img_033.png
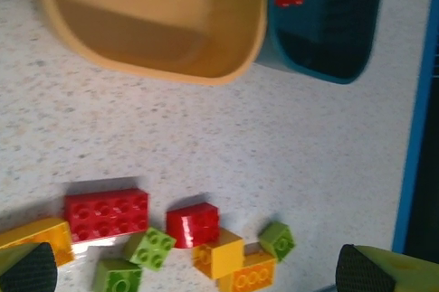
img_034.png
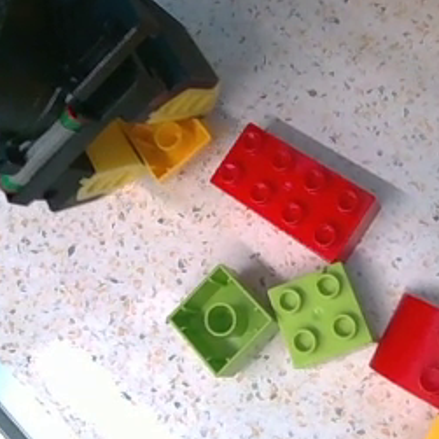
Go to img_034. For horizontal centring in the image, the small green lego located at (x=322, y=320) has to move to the left.
